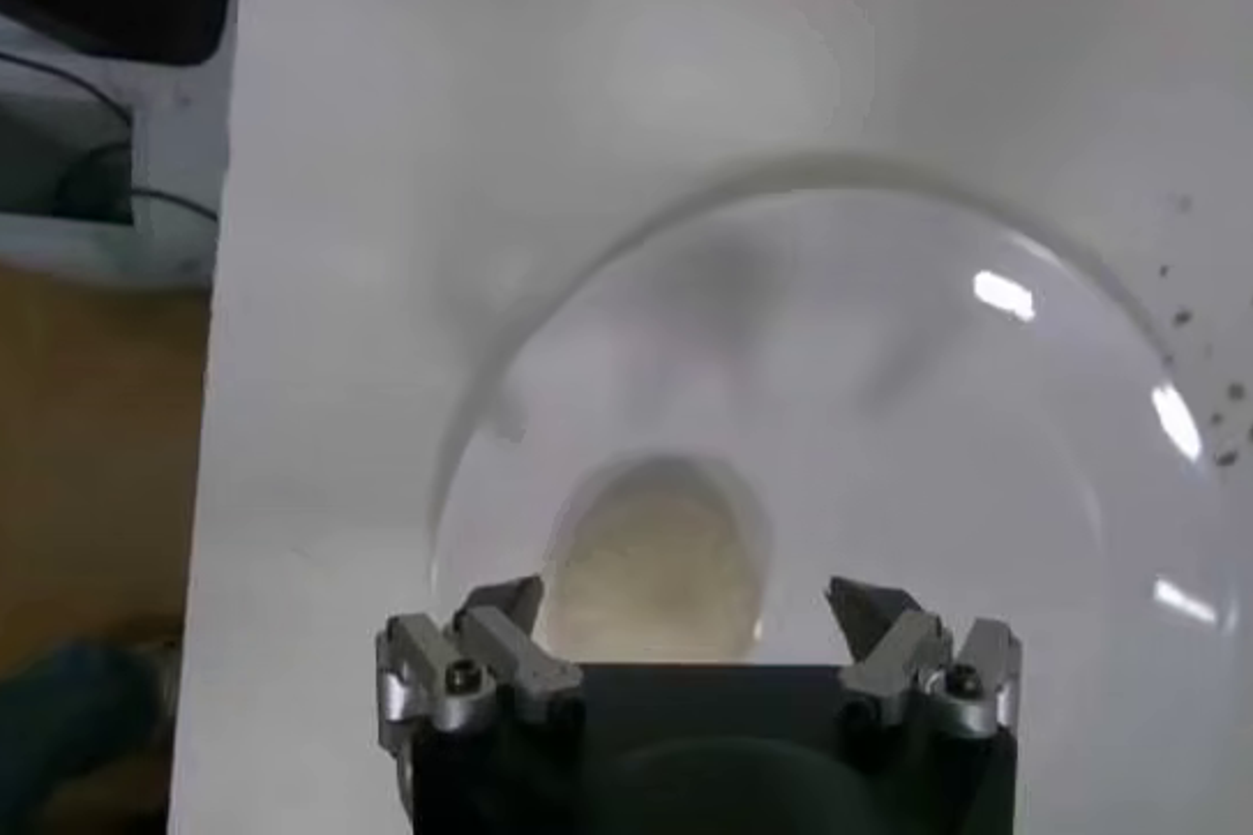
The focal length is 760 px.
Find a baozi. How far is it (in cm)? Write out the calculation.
Pixel: (656, 561)
Endpoints: (559, 563), (762, 563)
Apparent size = 762 − 559 = 203 px
Physical size ≈ 7.8 cm
Distance from the camera = focal length × physical size ÷ apparent size = 760 × 7.8 ÷ 203 = 29.2 cm
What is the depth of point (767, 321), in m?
0.29
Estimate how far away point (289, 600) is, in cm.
28.1
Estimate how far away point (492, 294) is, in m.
0.28
